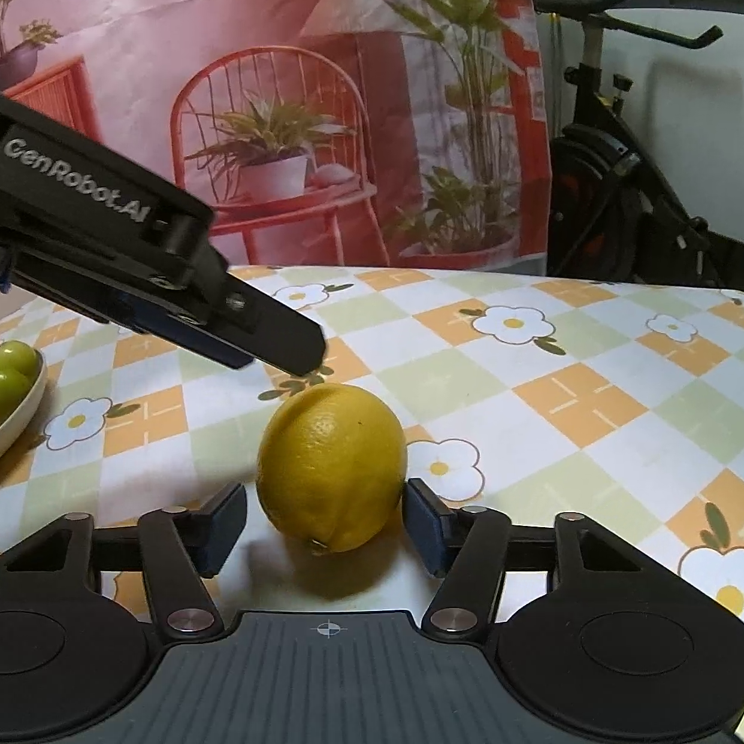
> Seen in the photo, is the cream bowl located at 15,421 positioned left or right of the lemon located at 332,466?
Left
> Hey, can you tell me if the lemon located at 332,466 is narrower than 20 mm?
No
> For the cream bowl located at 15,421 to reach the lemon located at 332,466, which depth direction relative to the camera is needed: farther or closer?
Closer
